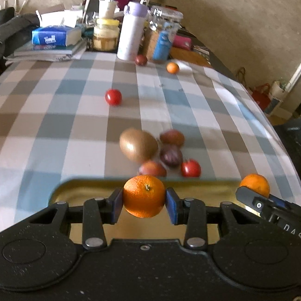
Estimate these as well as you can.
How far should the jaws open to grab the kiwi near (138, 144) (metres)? 0.061 metres
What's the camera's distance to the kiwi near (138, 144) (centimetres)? 24.6 centimetres
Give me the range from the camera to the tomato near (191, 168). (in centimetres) 25.8 centimetres
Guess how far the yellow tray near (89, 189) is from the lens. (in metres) 0.223 metres
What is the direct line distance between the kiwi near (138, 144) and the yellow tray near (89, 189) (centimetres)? 9.3 centimetres
